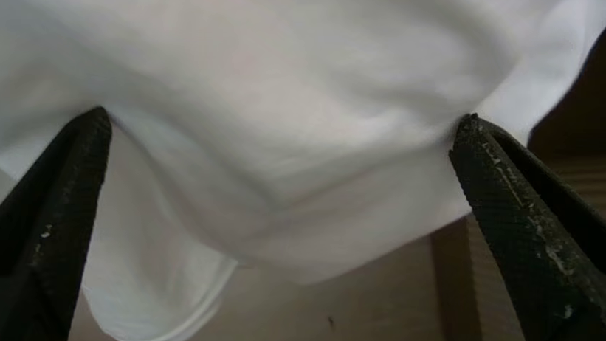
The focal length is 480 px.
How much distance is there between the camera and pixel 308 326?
60.8 cm

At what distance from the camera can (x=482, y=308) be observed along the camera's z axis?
53.5 cm

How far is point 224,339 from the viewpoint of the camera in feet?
1.92

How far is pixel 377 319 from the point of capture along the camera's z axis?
62.8 centimetres

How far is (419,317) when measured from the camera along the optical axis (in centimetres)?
63.9

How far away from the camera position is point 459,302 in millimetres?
586

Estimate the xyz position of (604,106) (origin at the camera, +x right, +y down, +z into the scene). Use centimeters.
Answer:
(41.5, -9.0, 71.4)

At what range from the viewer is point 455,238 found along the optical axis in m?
0.58

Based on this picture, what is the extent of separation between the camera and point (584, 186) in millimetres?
422

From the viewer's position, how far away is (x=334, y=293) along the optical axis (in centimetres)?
61.8
